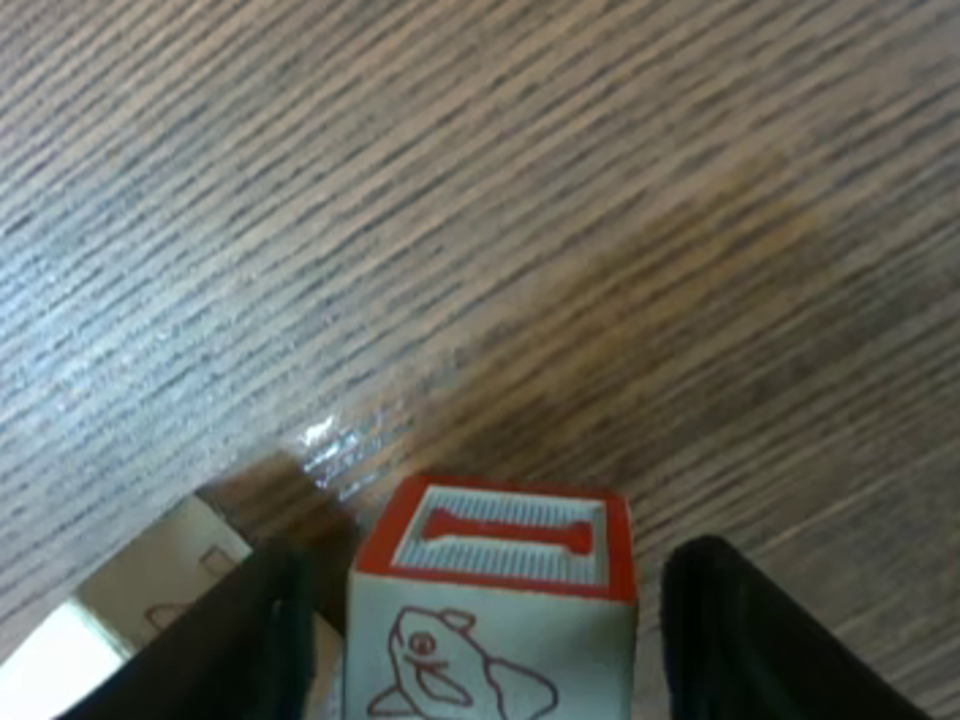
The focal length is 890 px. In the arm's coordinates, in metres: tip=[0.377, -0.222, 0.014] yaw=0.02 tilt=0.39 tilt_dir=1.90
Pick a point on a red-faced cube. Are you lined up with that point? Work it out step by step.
Red-faced cube: pixel (490, 580)
Spot straight below the gripper: (492, 583)
Offset right in the picture ~ 0.001 m
Offset up in the picture ~ 0.004 m
Picture right, in the arm's axes = (cos(yaw), sin(yaw)) = (cos(0.02), sin(0.02)) = (1.000, 0.020)
Picture up, in the arm's axes = (-sin(yaw), cos(yaw)) = (-0.020, 1.000)
Move = offset right * picture right + offset up * picture up = 0.001 * (1.000, 0.020) + 0.004 * (-0.020, 1.000) = (0.001, 0.004) m
Goal = tip + move = (0.377, -0.222) + (0.001, 0.004) = (0.378, -0.218) m
Length of the move = sqrt(0.001**2 + 0.004**2) = 0.004 m
Lined up (within 0.02 m)? 0.004 < 0.02, so yes
